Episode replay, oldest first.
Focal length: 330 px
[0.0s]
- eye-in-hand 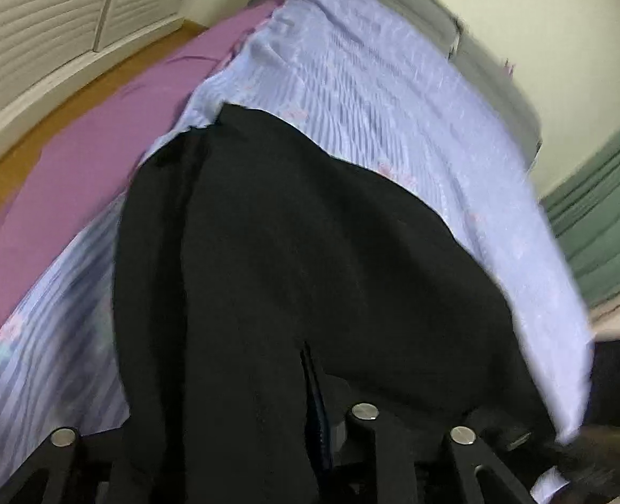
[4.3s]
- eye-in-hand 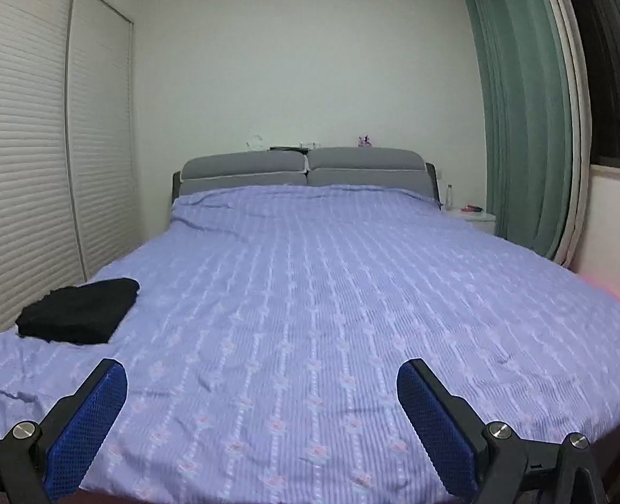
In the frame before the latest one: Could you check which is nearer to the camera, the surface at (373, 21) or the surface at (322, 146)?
The surface at (322, 146).

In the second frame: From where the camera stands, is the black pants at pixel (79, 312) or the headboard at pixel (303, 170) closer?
The black pants.

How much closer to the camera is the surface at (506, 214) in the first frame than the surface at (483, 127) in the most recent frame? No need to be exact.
178 cm.

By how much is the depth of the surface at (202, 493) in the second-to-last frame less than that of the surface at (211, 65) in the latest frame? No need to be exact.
223 cm.

